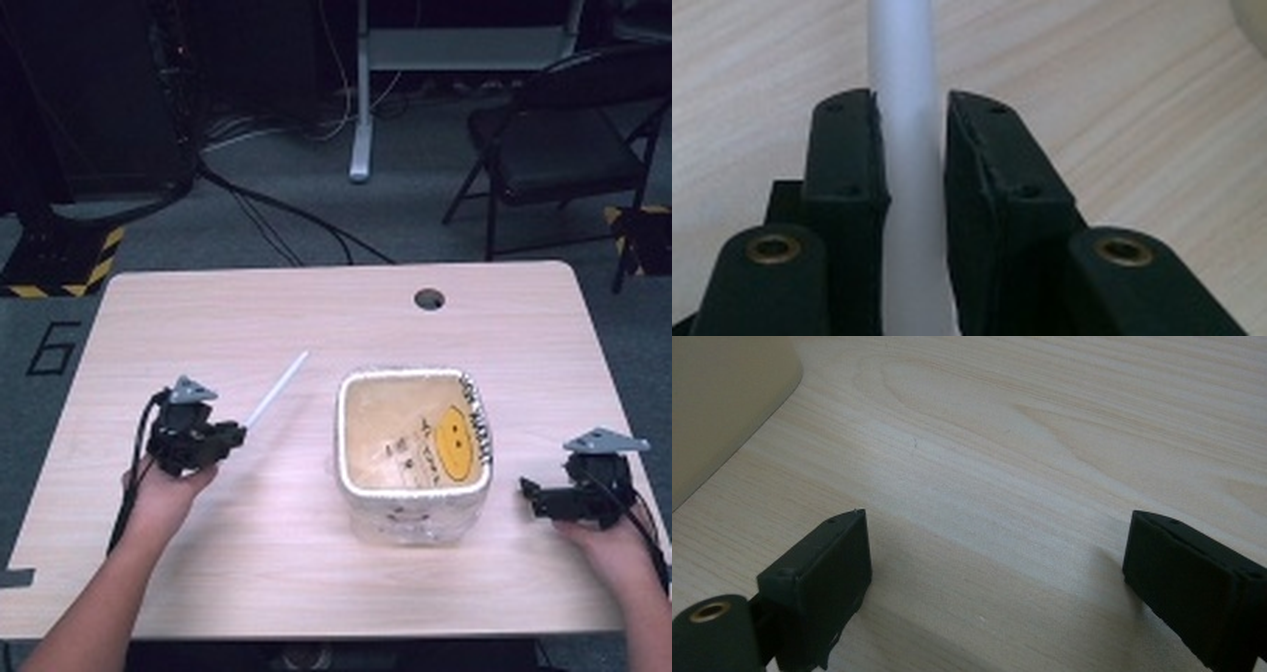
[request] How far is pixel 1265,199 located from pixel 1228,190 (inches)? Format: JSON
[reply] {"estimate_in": 0.4}
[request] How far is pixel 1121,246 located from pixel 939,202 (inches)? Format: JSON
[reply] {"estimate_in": 1.3}
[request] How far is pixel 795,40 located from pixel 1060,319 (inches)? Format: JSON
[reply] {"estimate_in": 4.9}
